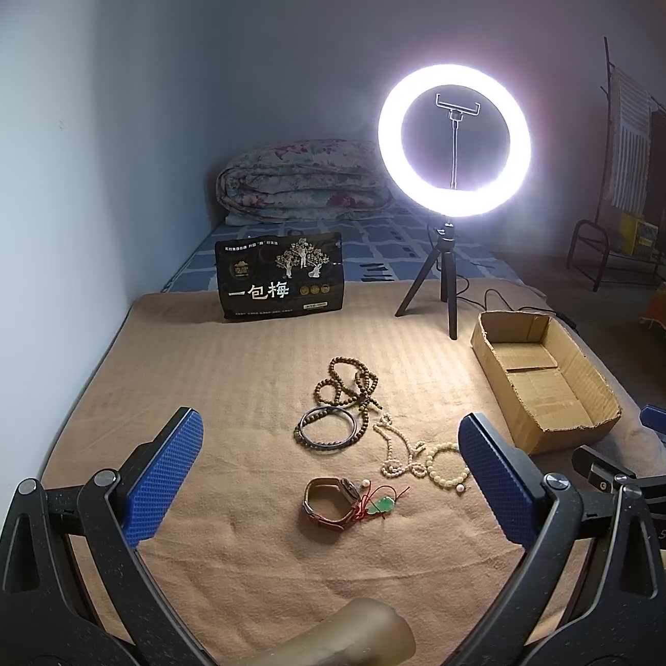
Question: Would you say the black snack bag is wider than 80 millimetres? Answer yes or no.
Answer: yes

Question: Checking: how far is the tan blanket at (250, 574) from my camera right now?
Answer: about 225 millimetres

Question: How much distance separates the camera from the black snack bag?
Answer: about 567 millimetres

Question: what length is the black snack bag
Answer: about 234 millimetres

